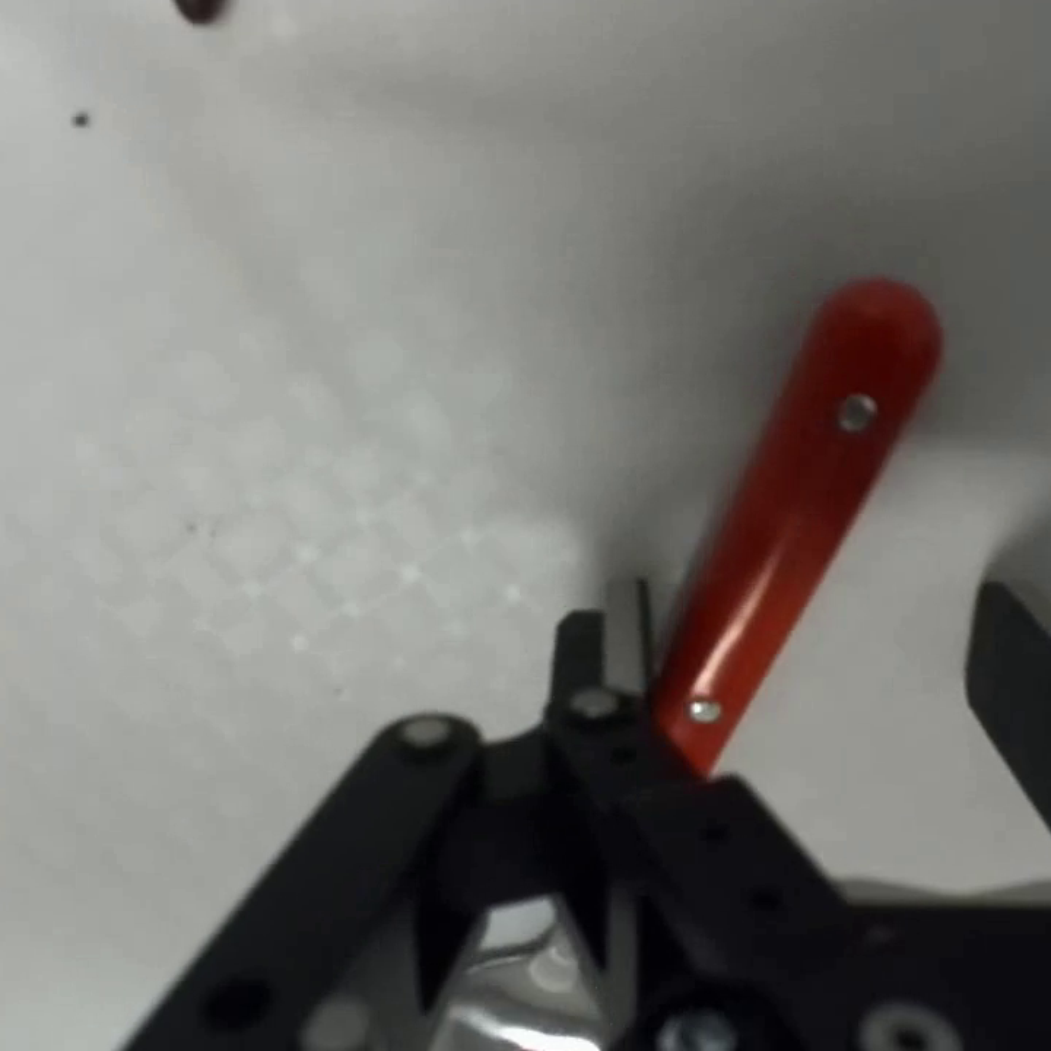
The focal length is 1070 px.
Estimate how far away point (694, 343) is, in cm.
14.9
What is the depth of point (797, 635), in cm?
16.7
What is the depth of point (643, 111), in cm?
13.7
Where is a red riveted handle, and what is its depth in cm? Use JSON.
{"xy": [863, 370], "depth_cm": 14.1}
